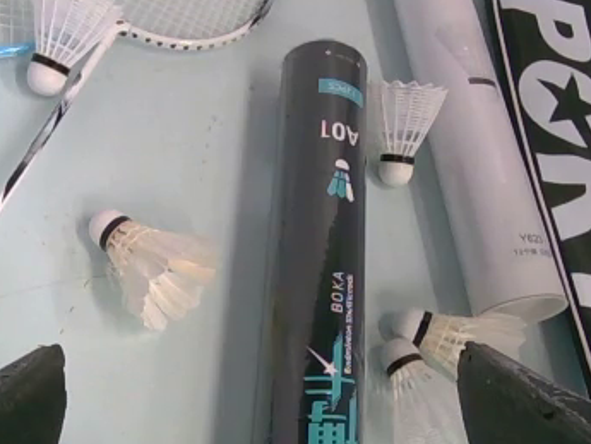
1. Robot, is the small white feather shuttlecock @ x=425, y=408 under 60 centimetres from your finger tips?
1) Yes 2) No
1) Yes
